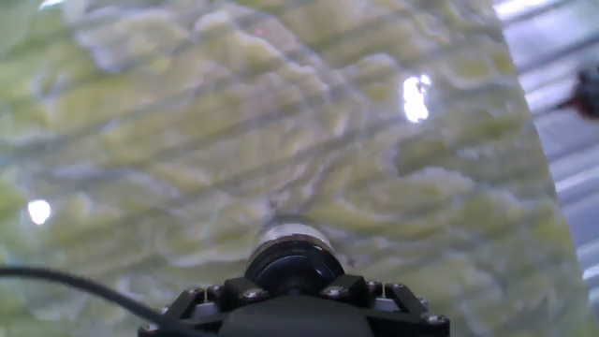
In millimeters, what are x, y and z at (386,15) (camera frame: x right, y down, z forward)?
(70, -125, 355)

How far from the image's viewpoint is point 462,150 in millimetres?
362

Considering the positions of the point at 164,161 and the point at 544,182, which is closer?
the point at 164,161

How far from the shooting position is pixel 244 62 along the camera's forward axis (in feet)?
1.138

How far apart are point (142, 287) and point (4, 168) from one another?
0.472ft

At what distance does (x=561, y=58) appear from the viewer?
0.367 metres

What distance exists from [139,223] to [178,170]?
5.2cm

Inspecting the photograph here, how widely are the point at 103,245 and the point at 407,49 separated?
29.7 cm

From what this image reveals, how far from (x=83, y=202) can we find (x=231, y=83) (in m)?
0.152

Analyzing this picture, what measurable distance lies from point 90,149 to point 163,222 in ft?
0.268

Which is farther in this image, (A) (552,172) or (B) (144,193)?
(A) (552,172)

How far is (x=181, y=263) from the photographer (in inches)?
13.64

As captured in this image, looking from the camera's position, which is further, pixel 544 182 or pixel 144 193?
pixel 544 182

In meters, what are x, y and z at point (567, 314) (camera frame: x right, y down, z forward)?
(0.234, 0.132, 0.374)

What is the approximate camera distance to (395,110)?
1.172 ft

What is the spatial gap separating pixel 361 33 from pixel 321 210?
0.152 metres

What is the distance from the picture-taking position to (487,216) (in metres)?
0.365

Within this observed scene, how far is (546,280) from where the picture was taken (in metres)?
0.371

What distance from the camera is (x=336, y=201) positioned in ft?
1.166

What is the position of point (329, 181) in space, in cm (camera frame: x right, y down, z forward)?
(2.3, 1.4, 35.4)

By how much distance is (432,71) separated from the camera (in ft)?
1.177
